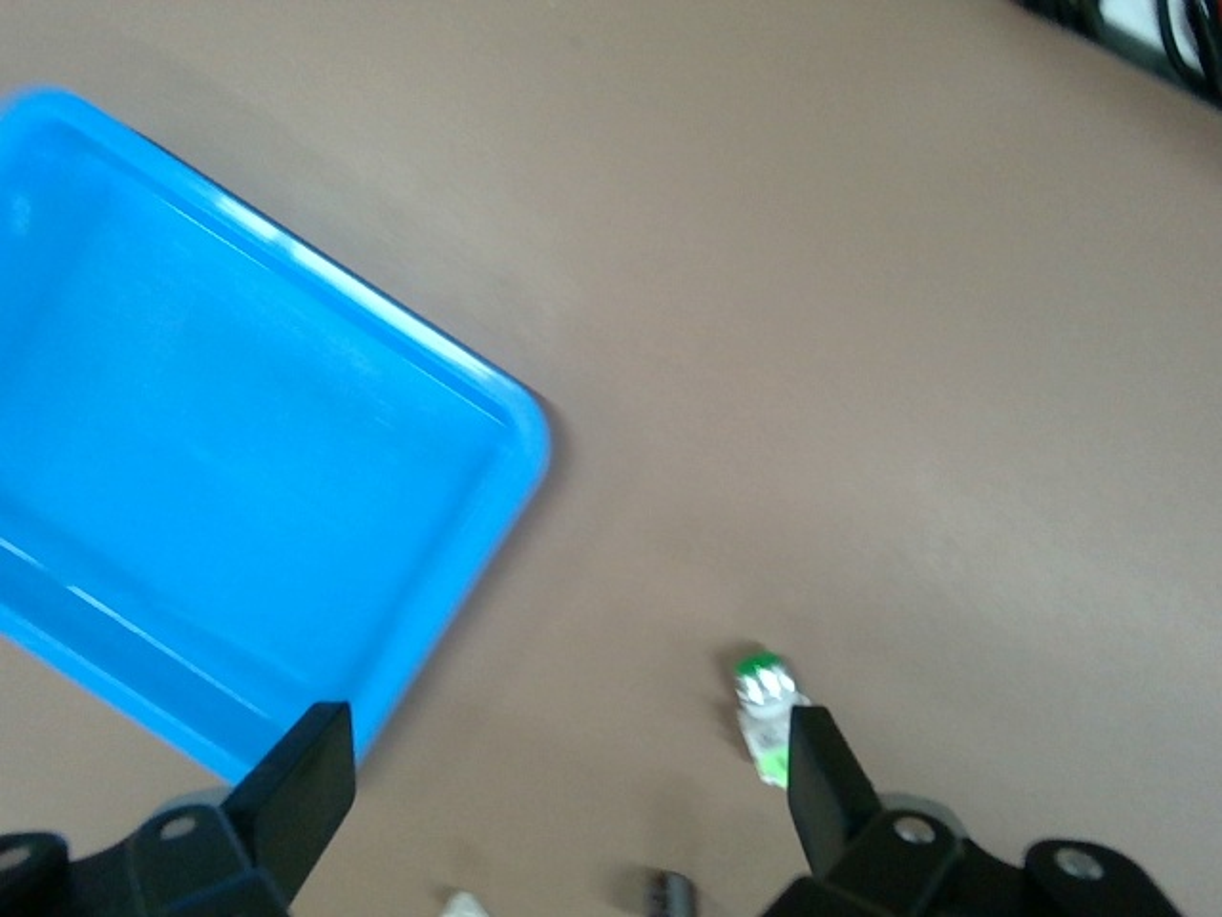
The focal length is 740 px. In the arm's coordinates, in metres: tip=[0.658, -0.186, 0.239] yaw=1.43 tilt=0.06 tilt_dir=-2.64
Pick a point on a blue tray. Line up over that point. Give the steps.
Blue tray: pixel (264, 478)
Going straight down, the gripper lands at: (615, 564)
Offset right in the picture ≈ -0.193 m
Offset up in the picture ≈ 0.049 m
Picture right, in the arm's axes = (cos(yaw), sin(yaw)) = (cos(1.43), sin(1.43)) = (0.140, 0.990)
Picture up, in the arm's axes = (-sin(yaw), cos(yaw)) = (-0.990, 0.140)
Move = offset right × picture right + offset up × picture up = -0.193 × (0.140, 0.990) + 0.049 × (-0.990, 0.140) = (-0.076, -0.184) m
New position = tip + move = (0.658, -0.186) + (-0.076, -0.184) = (0.582, -0.370) m
Length of the move = √((-0.076)² + (-0.184)²) = 0.199 m
Lined up to begin with (within 0.02 m)? 0.199 ≥ 0.02, so no
